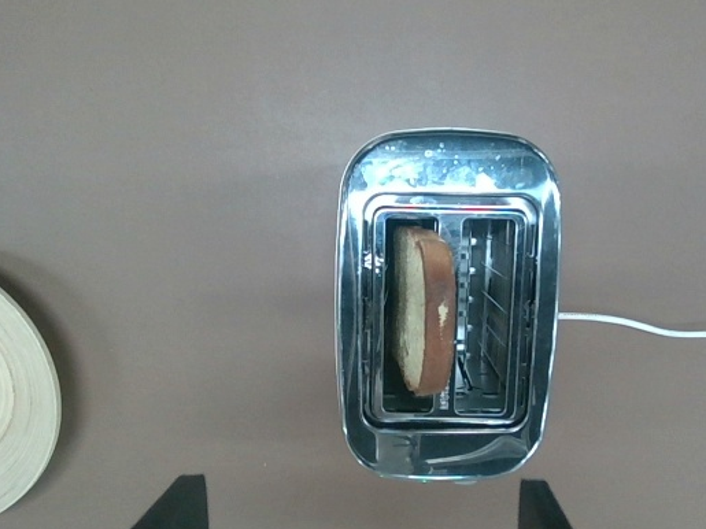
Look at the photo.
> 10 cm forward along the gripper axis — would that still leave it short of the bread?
yes
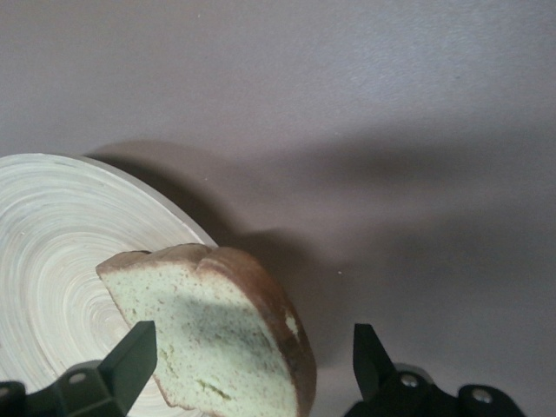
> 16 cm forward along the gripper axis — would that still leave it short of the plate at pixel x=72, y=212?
no
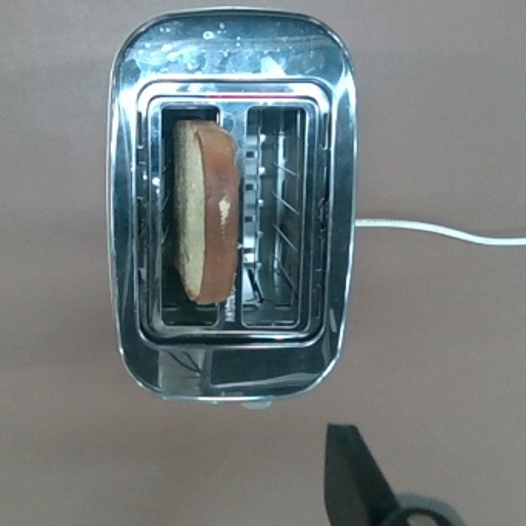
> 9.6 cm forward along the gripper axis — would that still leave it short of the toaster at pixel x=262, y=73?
yes
